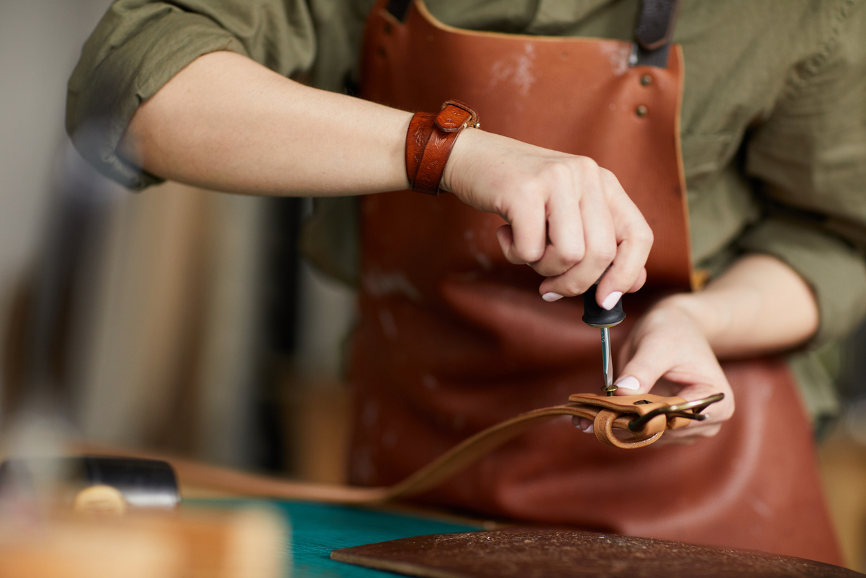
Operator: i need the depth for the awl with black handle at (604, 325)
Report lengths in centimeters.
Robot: 58.7 cm.
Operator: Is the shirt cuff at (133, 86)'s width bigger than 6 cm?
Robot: Yes.
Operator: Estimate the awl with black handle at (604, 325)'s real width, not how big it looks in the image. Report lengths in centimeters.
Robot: 2.5 cm.
